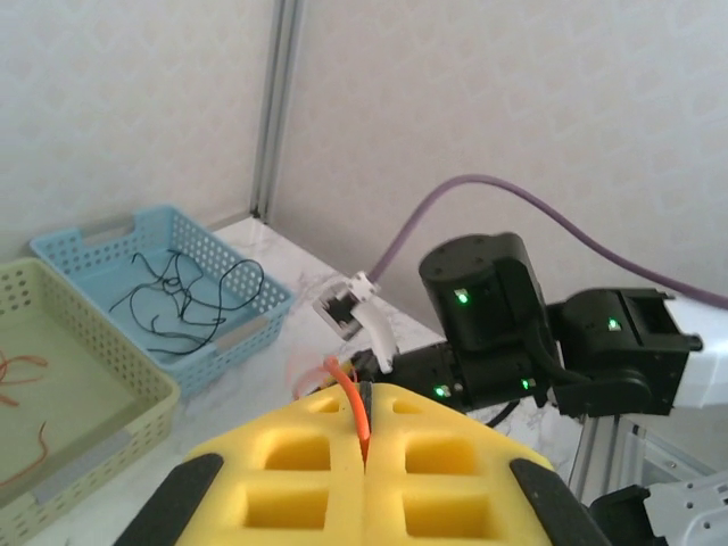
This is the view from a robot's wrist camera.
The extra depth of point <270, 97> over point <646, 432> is 11.6 centimeters.
